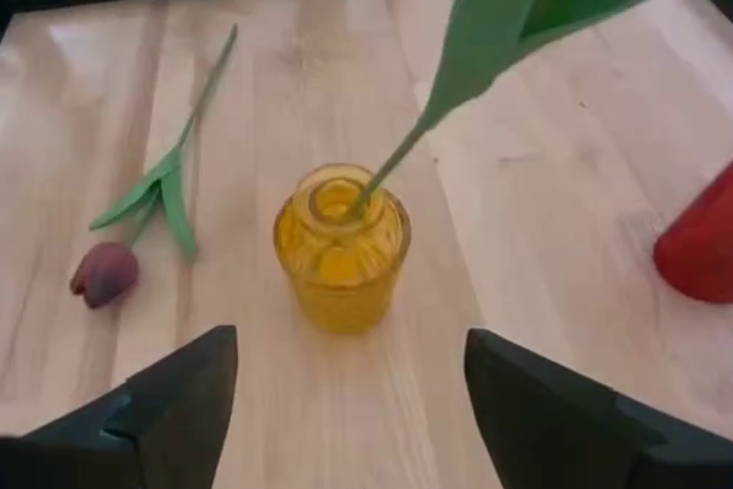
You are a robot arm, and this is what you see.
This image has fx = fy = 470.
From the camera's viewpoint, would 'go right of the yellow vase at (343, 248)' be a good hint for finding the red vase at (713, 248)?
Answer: yes
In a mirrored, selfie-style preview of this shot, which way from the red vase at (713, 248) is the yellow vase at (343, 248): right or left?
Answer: right
